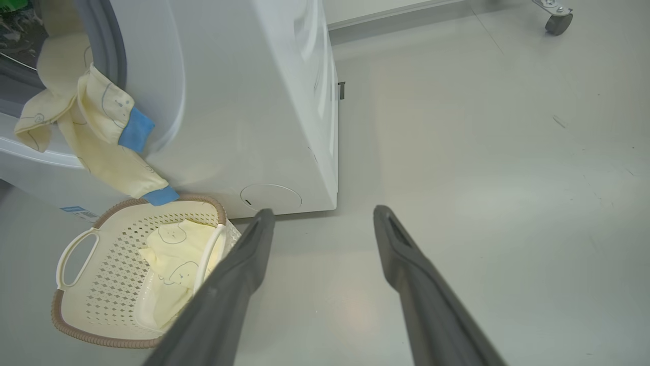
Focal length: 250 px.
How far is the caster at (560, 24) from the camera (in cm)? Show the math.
Real size: about 6.3 cm
Endpoints: (545, 26), (570, 24)
Apparent size = sqrt((570 - 545)^2 + (26 - 24)^2) = 25 px
Depth = focal length * real size / apparent size = 250 * 6.3 / 25 = 63.0 cm
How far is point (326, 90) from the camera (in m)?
0.534
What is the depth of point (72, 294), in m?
0.416
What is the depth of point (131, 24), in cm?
24.2
